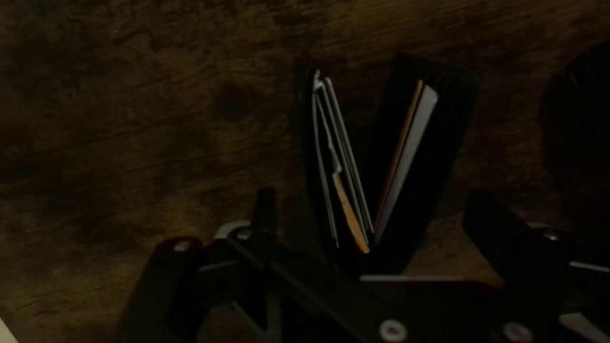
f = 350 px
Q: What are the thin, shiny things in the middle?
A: They look like slim metal tools, though it's too dark to tell which kind.
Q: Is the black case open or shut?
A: The black case is open.
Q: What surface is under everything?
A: A dark brown wooden surface
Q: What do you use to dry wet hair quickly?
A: A hair dryer
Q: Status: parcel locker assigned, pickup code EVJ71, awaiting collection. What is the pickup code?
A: EVJ71
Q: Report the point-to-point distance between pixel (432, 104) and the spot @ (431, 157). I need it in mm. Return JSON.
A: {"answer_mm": 23}
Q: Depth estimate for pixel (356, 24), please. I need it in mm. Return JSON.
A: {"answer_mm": 209}
